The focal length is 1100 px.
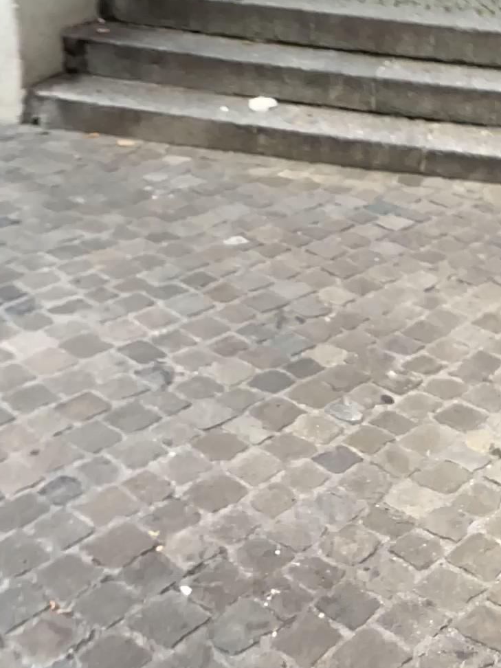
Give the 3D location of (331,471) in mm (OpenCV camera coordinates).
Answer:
(158, 268, 2162)

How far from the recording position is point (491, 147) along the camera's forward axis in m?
3.67

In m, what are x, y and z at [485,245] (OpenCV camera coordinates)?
(0.68, -0.25, 3.13)

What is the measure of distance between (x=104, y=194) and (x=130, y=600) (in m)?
1.84

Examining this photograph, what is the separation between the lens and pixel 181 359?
2535 mm

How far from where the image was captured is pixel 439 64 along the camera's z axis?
4027mm

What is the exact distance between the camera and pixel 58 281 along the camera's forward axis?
2.88 m

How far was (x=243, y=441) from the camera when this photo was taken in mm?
2249

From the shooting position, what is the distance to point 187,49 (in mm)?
4208

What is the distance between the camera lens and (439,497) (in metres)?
2.09

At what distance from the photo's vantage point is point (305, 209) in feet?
11.0

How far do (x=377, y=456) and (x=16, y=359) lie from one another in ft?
2.81

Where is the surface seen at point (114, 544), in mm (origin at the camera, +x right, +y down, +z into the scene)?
(-231, 360, 1953)

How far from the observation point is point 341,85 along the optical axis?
4056 mm
